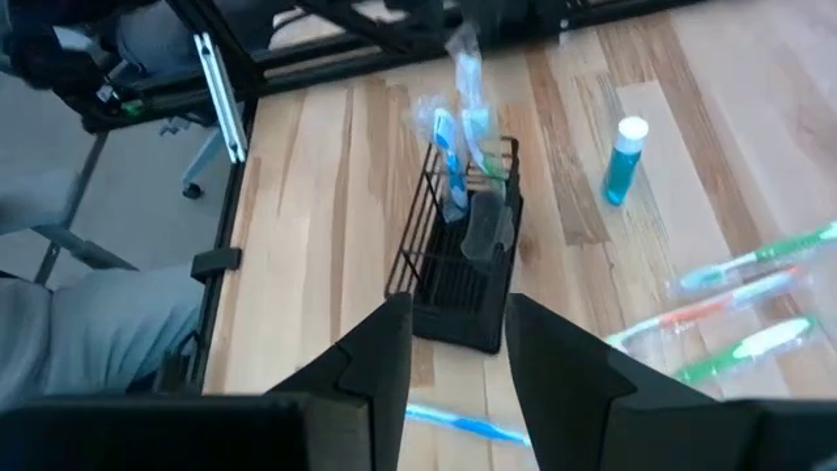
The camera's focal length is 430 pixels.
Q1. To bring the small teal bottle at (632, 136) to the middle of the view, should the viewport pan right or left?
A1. right

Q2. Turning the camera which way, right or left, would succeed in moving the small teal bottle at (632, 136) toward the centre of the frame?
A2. right

